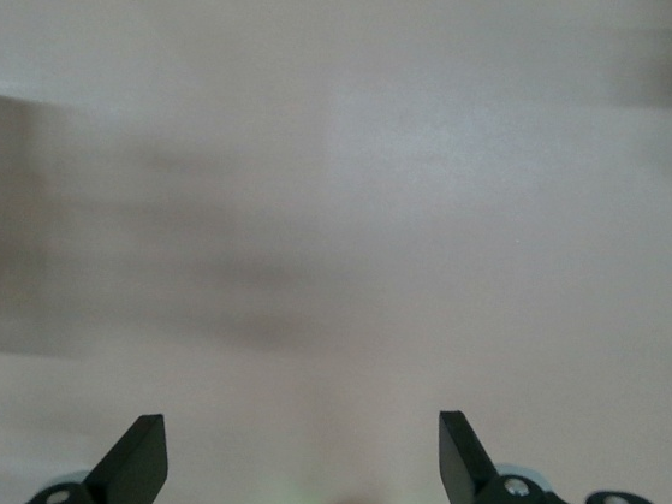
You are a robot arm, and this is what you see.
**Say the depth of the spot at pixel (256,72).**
From where the picture was taken, the spot at pixel (256,72) is about 65.7 centimetres away.

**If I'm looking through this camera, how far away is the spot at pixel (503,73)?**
In camera coordinates, the spot at pixel (503,73) has a depth of 64.1 centimetres.

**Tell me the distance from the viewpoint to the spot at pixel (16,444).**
The spot at pixel (16,444) sits 75.5 centimetres from the camera.

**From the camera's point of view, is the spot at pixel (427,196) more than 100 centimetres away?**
no

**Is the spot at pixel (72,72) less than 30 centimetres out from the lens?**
no

